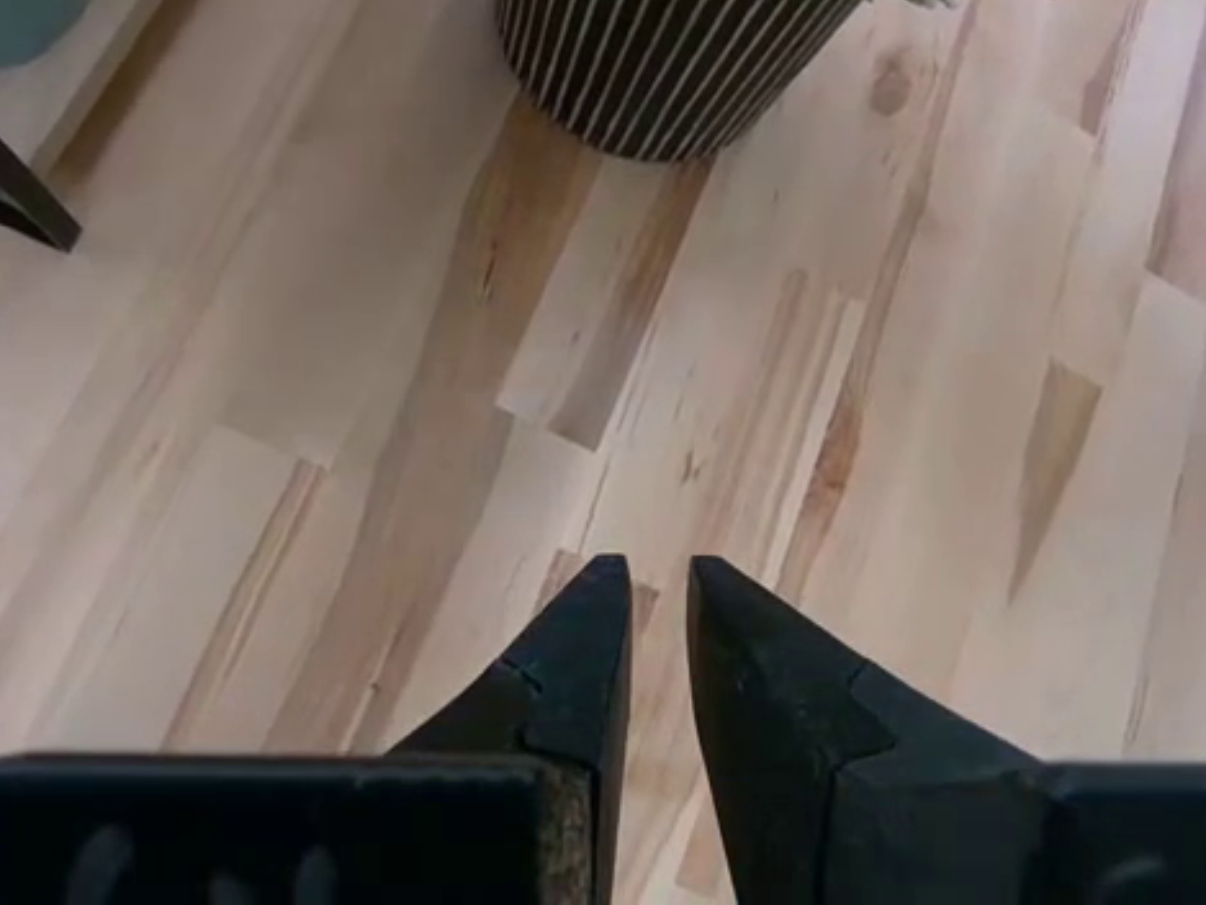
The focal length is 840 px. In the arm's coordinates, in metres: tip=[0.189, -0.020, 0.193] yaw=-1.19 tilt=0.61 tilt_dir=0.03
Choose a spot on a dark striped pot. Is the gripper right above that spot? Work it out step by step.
Dark striped pot: at (651, 60)
Spot straight below the gripper: (490, 623)
Gap right in the image ≈ 0.042 m
Gap up in the image ≈ 0.188 m
Image right, in the arm's axes = (cos(yaw), sin(yaw)) = (cos(-1.19), sin(-1.19)) = (0.372, -0.928)
Image up, in the arm's axes = (-sin(yaw), cos(yaw)) = (0.928, 0.372)
Move = gap right × image right + gap up × image up = 0.042 × (0.372, -0.928) + 0.188 × (0.928, 0.372) = (0.190, 0.031) m
Target = tip + move = (0.189, -0.020) + (0.190, 0.031) = (0.379, 0.011) m
Distance to move = √(0.190² + 0.031²) = 0.193 m
Lined up (within 0.02 m)? 0.193 ≥ 0.02, so no
